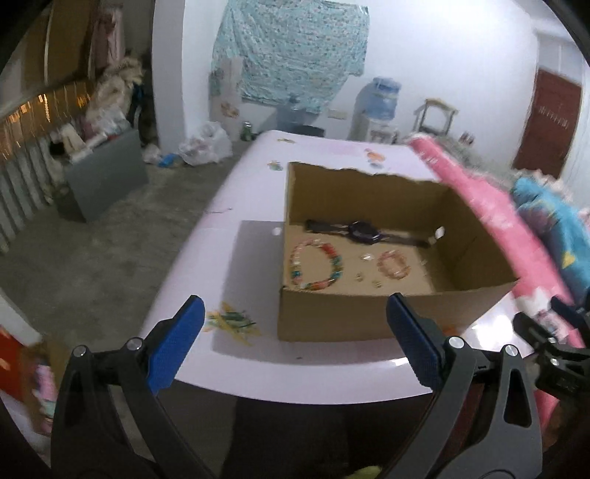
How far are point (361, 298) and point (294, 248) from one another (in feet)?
0.610

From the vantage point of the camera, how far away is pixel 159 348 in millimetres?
62

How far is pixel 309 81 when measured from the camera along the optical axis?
5.501ft

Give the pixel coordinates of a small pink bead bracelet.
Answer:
(394, 264)

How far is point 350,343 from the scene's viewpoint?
9.67 inches

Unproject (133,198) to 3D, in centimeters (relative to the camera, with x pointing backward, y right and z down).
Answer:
(-117.7, -105.8, -23.4)

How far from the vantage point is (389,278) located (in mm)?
318

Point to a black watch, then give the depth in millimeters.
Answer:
(363, 232), 368 millimeters

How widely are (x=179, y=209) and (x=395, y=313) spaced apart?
1264 millimetres

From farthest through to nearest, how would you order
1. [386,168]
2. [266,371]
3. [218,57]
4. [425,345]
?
1. [218,57]
2. [386,168]
3. [266,371]
4. [425,345]

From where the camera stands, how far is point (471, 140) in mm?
896

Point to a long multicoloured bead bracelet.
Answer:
(317, 267)

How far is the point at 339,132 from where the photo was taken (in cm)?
200.7

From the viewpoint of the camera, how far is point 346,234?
14.80 inches

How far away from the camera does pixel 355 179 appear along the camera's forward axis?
1.083 feet

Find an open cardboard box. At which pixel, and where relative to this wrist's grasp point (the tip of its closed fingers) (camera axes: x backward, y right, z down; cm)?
(332,317), offset (-6.6, 3.3, 4.2)

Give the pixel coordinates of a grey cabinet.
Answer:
(103, 181)

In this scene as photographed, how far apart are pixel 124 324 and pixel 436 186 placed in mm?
1037

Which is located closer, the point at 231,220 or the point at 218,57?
the point at 231,220

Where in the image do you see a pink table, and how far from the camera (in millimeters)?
[236, 258], 326 millimeters

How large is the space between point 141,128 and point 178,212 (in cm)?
116.9

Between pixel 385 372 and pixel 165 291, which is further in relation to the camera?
pixel 165 291

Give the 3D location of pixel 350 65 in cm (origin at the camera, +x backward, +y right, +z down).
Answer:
(-153.8, 46.8, -147.5)
